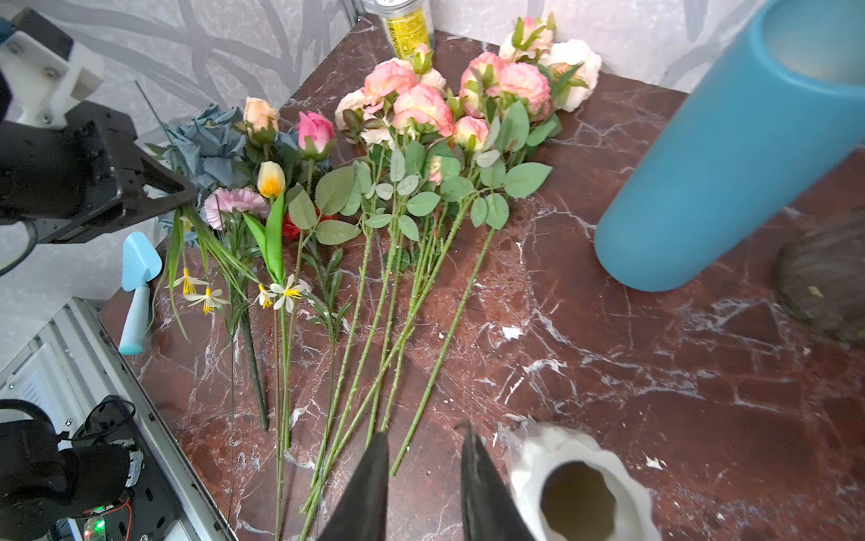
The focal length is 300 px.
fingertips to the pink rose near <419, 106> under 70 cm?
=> Yep.
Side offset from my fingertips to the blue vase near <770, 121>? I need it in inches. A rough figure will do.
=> Right 7 in.
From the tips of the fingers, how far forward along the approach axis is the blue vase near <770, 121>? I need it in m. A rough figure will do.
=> About 0.11 m.
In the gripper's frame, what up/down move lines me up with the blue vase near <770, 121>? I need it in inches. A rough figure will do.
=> Up 3 in.
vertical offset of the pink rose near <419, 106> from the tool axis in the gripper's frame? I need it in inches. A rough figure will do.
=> Up 4 in.
